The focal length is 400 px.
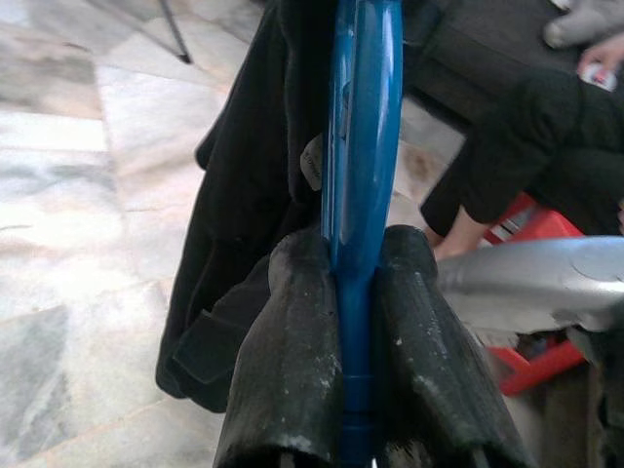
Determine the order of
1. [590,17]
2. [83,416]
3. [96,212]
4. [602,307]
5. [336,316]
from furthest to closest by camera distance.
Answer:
[590,17]
[96,212]
[83,416]
[602,307]
[336,316]

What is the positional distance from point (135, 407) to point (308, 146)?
76.4 centimetres

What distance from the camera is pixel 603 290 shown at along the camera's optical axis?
0.306 metres

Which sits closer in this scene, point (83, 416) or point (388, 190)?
point (388, 190)

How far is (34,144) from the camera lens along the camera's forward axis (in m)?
0.956

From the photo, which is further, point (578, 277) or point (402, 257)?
point (578, 277)

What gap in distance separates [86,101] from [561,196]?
3.868 feet

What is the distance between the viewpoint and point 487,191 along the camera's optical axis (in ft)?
2.708

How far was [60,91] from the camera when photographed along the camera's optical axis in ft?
3.495

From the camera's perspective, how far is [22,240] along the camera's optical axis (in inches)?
32.85

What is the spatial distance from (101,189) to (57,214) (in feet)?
0.363

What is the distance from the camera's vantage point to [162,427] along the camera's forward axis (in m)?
0.731

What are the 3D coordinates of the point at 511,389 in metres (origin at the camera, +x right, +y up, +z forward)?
(0.512, -0.404, 1.027)

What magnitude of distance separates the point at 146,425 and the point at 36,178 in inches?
24.24

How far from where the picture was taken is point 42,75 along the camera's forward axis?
107.3cm

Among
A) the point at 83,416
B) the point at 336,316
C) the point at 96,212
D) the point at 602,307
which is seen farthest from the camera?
the point at 96,212

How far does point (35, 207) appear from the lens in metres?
0.880

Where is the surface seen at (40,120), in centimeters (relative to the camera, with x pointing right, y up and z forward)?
(-69.2, 28.8, 99.6)

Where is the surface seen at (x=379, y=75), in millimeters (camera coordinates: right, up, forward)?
(11, 27, 68)

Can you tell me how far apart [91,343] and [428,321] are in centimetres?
86.1

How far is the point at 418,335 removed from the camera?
0.060m

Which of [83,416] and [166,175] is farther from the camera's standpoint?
[166,175]

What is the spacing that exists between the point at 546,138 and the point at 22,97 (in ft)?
4.026
